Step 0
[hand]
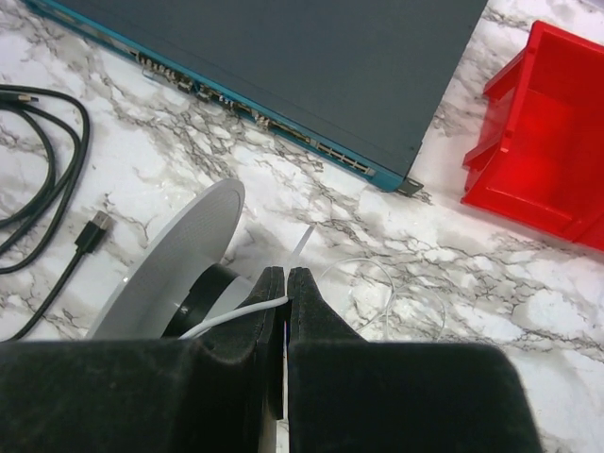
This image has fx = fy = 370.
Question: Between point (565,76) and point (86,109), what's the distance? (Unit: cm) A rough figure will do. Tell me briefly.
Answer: About 51 centimeters.

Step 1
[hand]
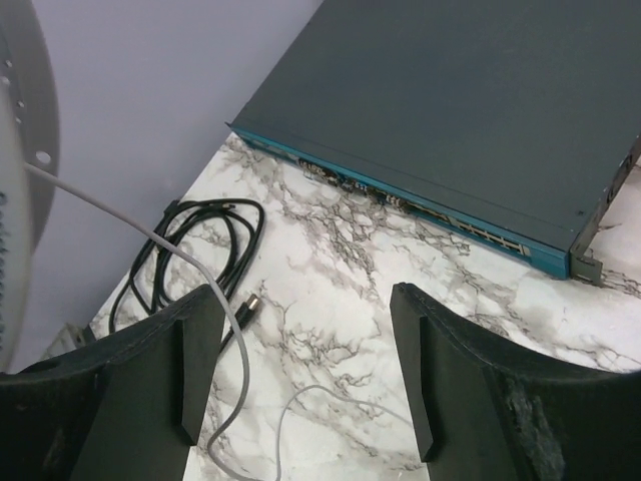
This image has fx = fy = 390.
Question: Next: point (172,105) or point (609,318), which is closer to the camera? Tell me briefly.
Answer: It's point (609,318).

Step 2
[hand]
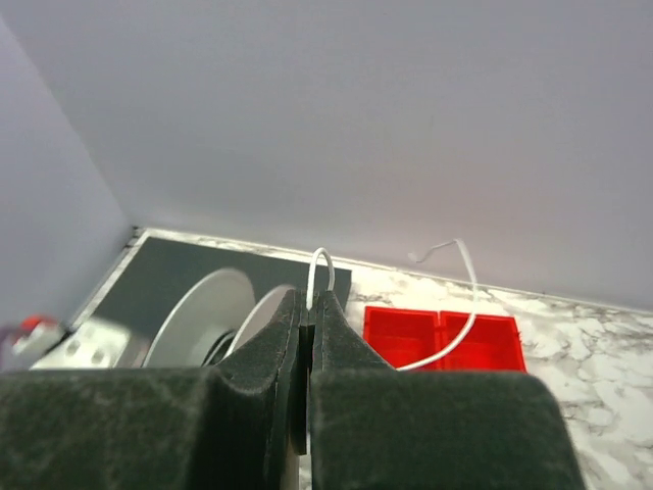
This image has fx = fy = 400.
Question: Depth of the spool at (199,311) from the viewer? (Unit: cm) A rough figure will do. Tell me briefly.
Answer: That's 38 centimeters.

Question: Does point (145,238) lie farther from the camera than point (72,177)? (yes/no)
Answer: Yes

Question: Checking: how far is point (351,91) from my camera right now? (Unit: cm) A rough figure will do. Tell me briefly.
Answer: Point (351,91) sits about 57 centimeters away.

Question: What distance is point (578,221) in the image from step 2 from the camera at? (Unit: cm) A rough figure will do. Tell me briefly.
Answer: It's roughly 63 centimeters from the lens.

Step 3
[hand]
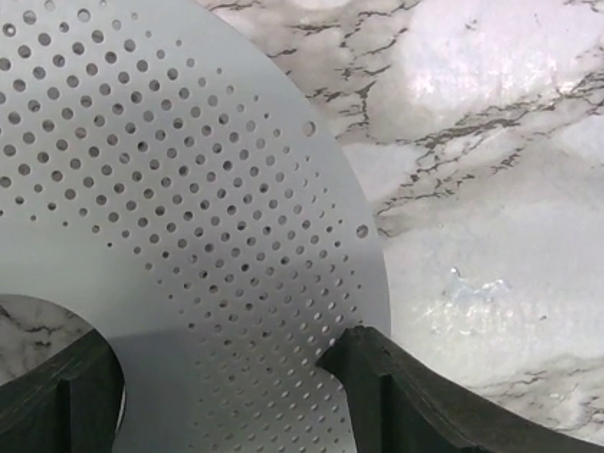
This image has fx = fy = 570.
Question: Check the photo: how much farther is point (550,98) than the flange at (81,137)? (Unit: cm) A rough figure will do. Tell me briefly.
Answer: Point (550,98) sits 9 centimeters further back.

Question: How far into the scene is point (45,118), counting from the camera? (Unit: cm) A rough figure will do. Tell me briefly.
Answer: Roughly 11 centimeters from the viewpoint.

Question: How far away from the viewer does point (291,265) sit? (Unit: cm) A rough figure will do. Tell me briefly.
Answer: Depth: 14 centimeters.

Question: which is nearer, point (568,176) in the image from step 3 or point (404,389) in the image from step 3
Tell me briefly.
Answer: Point (404,389) in the image from step 3 is closest.

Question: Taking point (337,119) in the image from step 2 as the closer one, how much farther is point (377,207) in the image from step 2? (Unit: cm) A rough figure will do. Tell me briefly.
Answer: It's 11 centimeters farther away.

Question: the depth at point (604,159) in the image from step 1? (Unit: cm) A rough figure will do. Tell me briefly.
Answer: It's 27 centimeters away.

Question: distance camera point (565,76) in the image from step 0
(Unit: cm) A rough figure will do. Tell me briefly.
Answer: About 39 centimeters.

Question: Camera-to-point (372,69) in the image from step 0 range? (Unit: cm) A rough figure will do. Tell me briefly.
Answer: Point (372,69) in the image from step 0 sits about 37 centimeters away.

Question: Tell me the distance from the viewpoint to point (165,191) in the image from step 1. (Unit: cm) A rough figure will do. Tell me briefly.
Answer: 63 centimeters, roughly.

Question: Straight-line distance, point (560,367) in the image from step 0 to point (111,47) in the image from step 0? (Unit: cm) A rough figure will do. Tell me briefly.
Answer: Estimated: 58 centimeters.

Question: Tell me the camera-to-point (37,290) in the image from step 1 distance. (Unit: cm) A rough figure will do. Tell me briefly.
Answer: 57 centimeters.

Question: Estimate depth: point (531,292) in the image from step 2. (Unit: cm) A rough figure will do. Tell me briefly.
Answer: About 76 centimeters.

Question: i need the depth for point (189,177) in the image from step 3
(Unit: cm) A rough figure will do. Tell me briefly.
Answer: 12 centimeters, roughly.

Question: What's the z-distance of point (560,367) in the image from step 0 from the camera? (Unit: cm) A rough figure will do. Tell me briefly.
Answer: Somewhere near 38 centimeters.

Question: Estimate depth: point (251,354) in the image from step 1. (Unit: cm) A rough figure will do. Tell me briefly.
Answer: Approximately 41 centimeters.

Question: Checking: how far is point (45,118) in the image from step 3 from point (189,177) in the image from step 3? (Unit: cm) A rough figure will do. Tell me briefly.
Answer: They're about 3 centimeters apart.

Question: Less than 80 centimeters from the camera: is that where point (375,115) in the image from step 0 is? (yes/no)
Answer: Yes

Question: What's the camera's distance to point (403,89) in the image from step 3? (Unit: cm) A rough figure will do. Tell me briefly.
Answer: Close to 20 centimeters.

